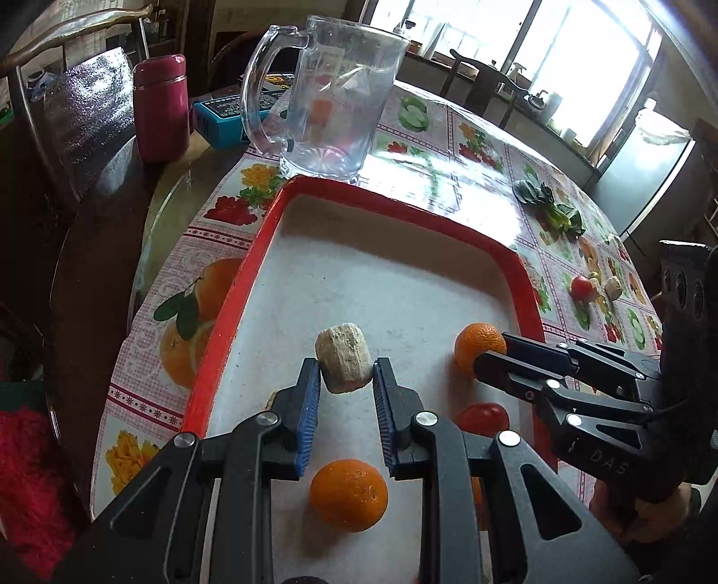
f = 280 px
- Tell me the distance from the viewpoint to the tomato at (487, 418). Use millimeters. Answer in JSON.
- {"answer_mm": 126}
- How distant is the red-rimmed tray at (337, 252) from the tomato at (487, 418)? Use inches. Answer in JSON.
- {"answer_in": 5.7}
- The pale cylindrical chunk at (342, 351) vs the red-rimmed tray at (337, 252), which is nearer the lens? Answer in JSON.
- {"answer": "pale cylindrical chunk"}
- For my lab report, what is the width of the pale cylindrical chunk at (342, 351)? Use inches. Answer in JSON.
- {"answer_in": 0.9}
